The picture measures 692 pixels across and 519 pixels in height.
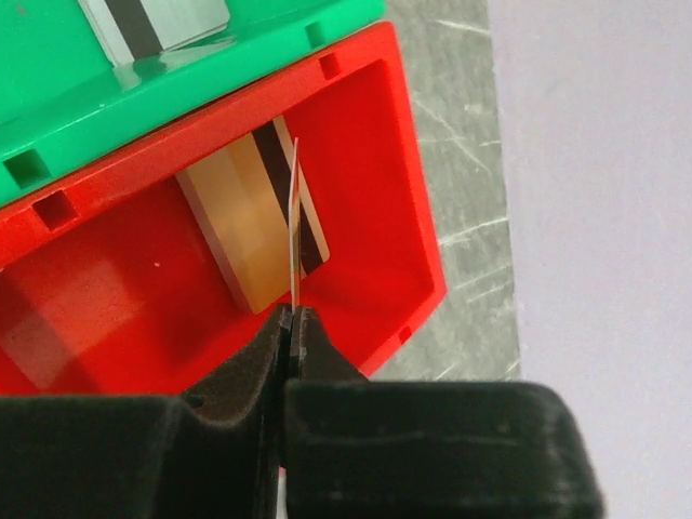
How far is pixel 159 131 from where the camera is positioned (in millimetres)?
114

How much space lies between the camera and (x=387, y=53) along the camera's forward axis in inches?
6.30

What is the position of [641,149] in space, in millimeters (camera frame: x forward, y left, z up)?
(323, -196, 73)

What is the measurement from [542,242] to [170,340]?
12.68 inches

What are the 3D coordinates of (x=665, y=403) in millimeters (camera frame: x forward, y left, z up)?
(408, -266, -121)

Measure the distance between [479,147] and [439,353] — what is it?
0.162 metres

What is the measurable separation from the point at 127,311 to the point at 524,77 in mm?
313

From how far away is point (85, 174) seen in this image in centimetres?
10.1

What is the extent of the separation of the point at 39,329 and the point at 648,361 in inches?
17.04

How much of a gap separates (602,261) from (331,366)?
0.353 meters

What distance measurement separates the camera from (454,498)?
3.0 cm

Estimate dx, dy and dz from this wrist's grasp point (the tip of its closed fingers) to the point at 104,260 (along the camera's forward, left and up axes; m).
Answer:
(0.031, 0.080, 0.018)

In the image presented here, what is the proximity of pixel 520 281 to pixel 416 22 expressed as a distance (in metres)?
0.255

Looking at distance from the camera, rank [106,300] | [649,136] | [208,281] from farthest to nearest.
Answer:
[649,136] > [208,281] > [106,300]

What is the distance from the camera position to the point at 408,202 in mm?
193

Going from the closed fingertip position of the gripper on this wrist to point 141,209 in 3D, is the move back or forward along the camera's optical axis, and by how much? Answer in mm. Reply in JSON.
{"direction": "forward", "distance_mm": 37}

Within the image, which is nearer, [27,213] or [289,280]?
[27,213]

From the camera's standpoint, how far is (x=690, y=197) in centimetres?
31.9

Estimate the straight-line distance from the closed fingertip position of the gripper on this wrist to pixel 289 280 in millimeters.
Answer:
90

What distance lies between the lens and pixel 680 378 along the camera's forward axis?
1.274ft

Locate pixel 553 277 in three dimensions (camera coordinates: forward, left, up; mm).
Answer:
(418, -178, -15)

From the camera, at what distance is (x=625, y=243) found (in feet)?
1.188

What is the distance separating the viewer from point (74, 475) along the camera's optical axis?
3.0 centimetres

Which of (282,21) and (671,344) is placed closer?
(282,21)

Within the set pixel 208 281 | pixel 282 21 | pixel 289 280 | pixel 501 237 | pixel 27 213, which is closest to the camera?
pixel 27 213

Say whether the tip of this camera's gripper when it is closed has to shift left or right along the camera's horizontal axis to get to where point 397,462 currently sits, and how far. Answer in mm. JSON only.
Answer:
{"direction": "right", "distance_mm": 19}

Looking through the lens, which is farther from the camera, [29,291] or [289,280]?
[289,280]
